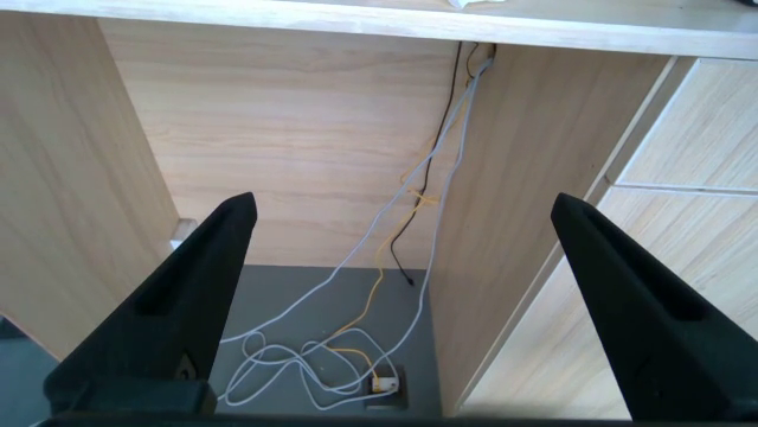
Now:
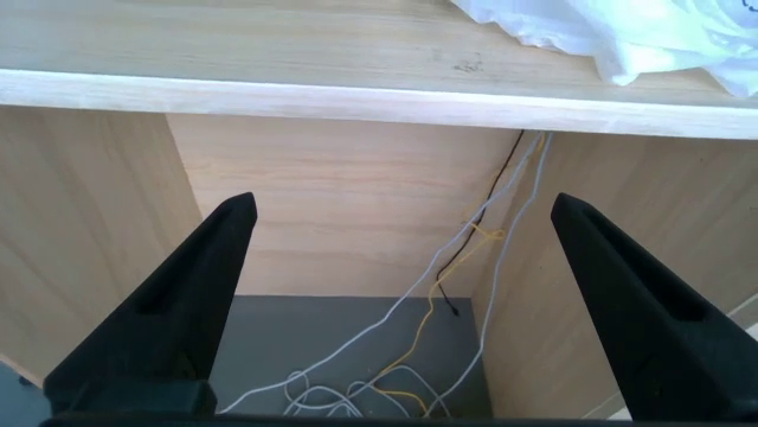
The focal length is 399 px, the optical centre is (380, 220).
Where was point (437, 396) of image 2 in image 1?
[384, 354]
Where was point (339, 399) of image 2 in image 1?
[292, 356]
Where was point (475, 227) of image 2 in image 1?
[420, 196]
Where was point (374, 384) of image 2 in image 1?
[327, 344]
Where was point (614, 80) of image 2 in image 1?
out of view
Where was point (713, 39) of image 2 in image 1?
out of view
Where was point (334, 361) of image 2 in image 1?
[291, 322]
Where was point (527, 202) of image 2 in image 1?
[459, 169]
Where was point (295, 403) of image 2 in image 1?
[251, 359]
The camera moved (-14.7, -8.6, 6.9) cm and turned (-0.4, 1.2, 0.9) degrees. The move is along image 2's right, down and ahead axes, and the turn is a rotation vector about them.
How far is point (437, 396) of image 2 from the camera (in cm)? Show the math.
In image 1: (384, 354)
Lens distortion: small
Corrected for the turn = (384, 354) rotated by (0.4, -1.2, -0.9) degrees = (378, 351)
Disparity in x = 378 - 437 = -59 px
Pixels from centre = 378 - 380 = -2 px
Depth = (focal length · move right - pixels from centre · move ahead) / disparity = (399 · (-14.7) - (-2) · 6.9) / (-59) = (-5865.3 - (-13.8)) / (-59) = -5851.5 / (-59) = 99.2 cm
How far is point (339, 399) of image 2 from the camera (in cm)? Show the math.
In image 1: (292, 356)
Lens distortion: small
Corrected for the turn = (292, 356) rotated by (0.4, -1.2, -0.9) degrees = (286, 355)
Disparity in x = 286 - 339 = -53 px
Pixels from centre = 286 - 380 = -94 px
Depth = (focal length · move right - pixels from centre · move ahead) / disparity = (399 · (-14.7) - (-94) · 6.9) / (-53) = (-5865.3 - (-648.6)) / (-53) = -5216.7 / (-53) = 98.4 cm
